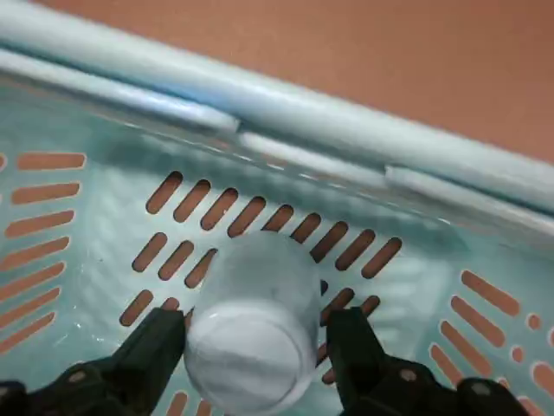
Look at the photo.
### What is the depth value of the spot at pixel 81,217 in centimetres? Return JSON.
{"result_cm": 21.0}

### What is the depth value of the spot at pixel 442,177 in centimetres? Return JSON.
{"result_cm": 6.2}

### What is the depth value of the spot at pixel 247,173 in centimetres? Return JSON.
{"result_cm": 21.2}

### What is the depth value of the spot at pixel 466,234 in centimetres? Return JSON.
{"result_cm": 19.6}

